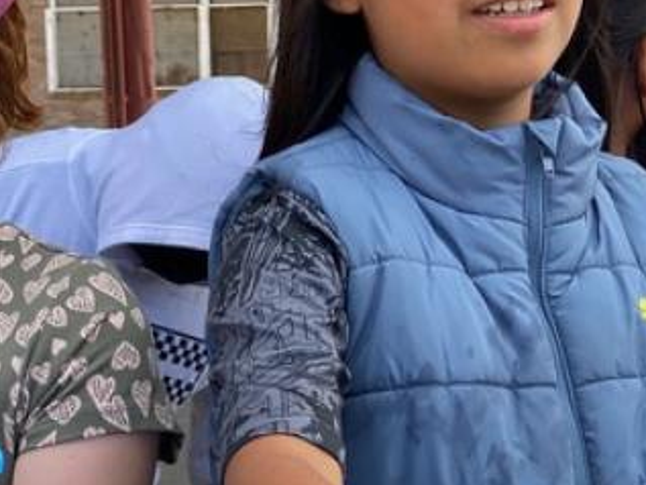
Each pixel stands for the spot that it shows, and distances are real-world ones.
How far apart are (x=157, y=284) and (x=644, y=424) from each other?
100cm

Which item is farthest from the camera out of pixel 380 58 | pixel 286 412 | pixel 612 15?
pixel 612 15

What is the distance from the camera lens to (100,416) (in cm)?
128

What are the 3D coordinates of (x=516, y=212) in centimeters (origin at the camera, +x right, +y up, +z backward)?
(15, 2, -128)

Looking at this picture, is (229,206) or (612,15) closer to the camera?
(229,206)

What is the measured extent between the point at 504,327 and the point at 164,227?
89 cm

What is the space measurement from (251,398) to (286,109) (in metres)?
0.34

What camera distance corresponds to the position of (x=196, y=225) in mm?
2072

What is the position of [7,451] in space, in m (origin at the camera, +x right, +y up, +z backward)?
(-0.24, -0.16, -1.30)

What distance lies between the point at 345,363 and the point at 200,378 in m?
0.89

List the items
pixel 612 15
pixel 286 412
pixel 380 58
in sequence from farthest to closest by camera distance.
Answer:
pixel 612 15, pixel 380 58, pixel 286 412

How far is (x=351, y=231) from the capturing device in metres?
1.23

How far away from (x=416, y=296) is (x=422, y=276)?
2 centimetres

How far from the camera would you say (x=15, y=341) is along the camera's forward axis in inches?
52.1

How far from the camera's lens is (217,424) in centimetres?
117

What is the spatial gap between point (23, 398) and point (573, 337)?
42 cm

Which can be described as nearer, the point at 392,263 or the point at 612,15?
the point at 392,263

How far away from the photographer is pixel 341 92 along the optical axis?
138 cm

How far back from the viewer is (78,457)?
1268mm

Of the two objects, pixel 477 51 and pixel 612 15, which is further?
pixel 612 15

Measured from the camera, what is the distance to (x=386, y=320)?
1.22 m

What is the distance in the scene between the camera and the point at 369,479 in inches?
47.7

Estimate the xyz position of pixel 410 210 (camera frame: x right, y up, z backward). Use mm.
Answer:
(65, 23, -1268)
